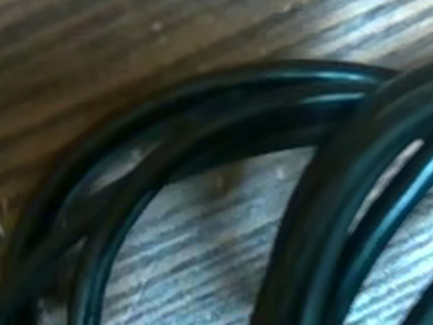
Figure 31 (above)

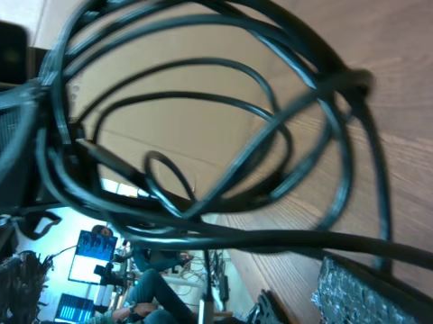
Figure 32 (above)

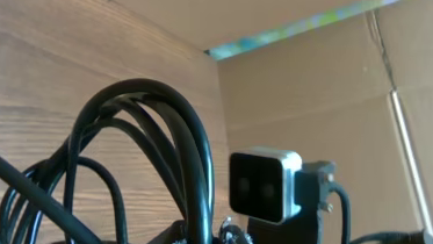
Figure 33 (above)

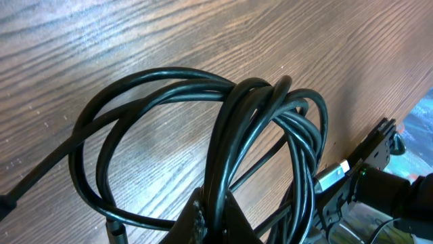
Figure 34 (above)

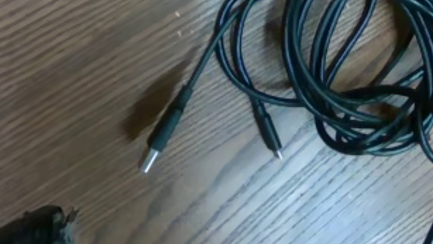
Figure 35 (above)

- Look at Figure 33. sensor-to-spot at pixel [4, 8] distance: 524 millimeters
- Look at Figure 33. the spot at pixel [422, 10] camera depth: 863 millimeters
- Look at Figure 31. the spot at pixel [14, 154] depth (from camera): 112 millimeters
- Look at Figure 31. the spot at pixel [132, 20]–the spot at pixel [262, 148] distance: 25 millimeters
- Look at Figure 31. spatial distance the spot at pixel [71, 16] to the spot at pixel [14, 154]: 21 millimeters
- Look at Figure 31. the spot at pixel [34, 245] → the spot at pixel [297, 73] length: 46 millimeters
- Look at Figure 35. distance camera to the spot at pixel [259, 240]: 306 millimeters
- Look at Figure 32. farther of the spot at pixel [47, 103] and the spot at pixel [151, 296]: the spot at pixel [151, 296]
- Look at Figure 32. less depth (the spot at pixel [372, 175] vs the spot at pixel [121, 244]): the spot at pixel [372, 175]
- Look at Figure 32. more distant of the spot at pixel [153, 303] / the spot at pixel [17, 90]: the spot at pixel [153, 303]
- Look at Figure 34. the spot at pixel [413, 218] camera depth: 282 millimeters
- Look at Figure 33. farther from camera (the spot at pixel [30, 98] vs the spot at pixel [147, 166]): the spot at pixel [147, 166]
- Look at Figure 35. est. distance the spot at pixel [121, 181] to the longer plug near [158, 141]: 45 millimeters
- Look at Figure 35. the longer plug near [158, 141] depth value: 252 millimeters
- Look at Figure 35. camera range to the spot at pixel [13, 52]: 253 millimeters
